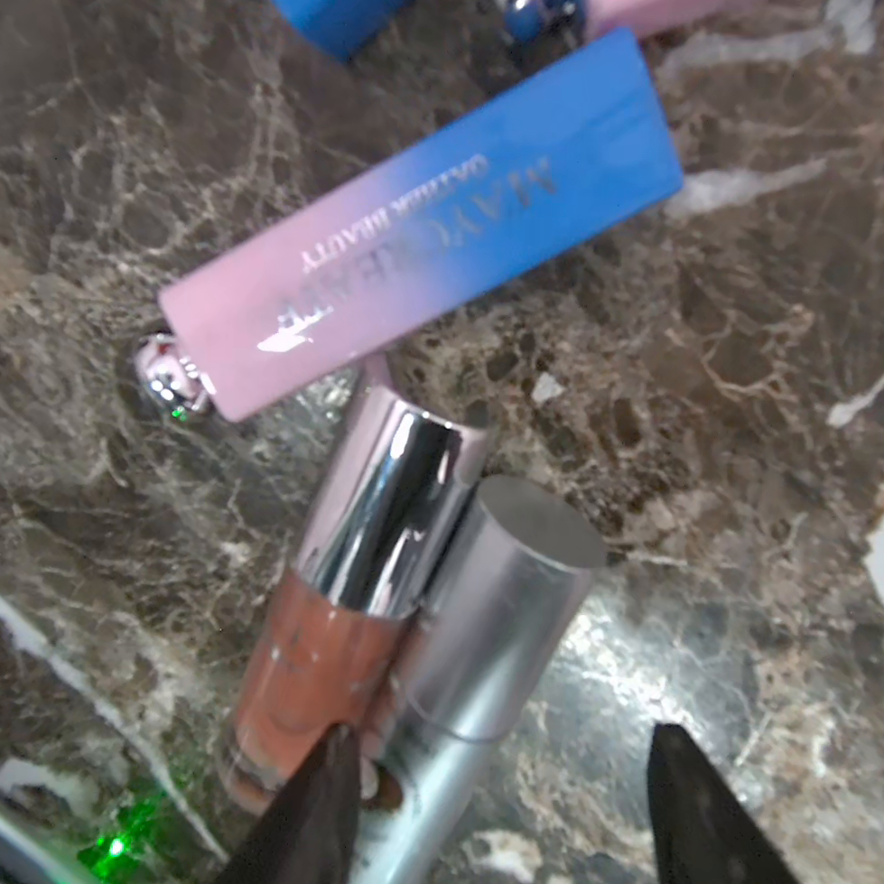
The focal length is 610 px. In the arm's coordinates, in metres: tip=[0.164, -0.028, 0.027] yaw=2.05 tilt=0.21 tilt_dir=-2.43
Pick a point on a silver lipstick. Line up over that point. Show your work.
Silver lipstick: pixel (491, 611)
Spot straight below the gripper: (504, 748)
Offset right in the image ≈ -0.001 m
Offset up in the image ≈ 0.023 m
Image right, in the arm's axes = (cos(yaw), sin(yaw)) = (cos(2.05), sin(2.05)) = (-0.461, 0.887)
Image up, in the arm's axes = (-sin(yaw), cos(yaw)) = (-0.887, -0.461)
Move = offset right × image right + offset up × image up = -0.001 × (-0.461, 0.887) + 0.023 × (-0.887, -0.461) = (-0.020, -0.011) m
New position = tip + move = (0.164, -0.028) + (-0.020, -0.011) = (0.144, -0.039) m
Length of the move = √((-0.020)² + (-0.011)²) = 0.023 m
Lined up before the move (within 0.02 m)? 0.023 ≥ 0.02, so no
